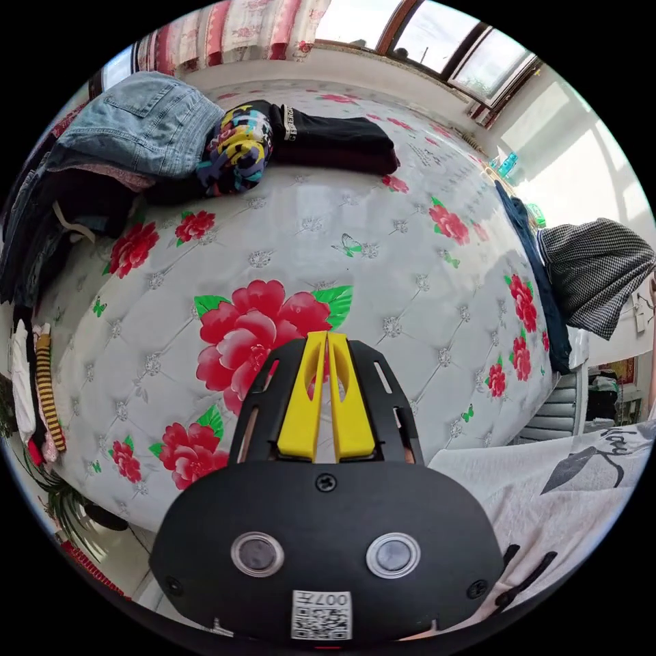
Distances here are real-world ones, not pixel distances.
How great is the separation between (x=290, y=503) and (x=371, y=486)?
0.077 feet

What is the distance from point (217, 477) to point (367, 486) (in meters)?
0.046

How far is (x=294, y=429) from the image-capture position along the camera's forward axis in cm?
6.6

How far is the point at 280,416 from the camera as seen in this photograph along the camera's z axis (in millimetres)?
70

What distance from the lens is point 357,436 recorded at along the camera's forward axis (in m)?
0.064

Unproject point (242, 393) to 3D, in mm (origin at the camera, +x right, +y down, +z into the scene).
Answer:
(-115, 76, 221)

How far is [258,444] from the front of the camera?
5.9 centimetres

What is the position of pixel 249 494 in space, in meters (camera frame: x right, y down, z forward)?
(-0.024, 0.046, 0.040)

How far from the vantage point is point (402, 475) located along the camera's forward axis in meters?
0.047

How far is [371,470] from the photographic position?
4.9 centimetres

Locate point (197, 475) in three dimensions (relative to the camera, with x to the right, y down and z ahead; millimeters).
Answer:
(-190, 198, 182)

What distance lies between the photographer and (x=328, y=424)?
0.224 meters

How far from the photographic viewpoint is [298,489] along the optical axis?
0.143ft

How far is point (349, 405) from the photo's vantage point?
76 millimetres
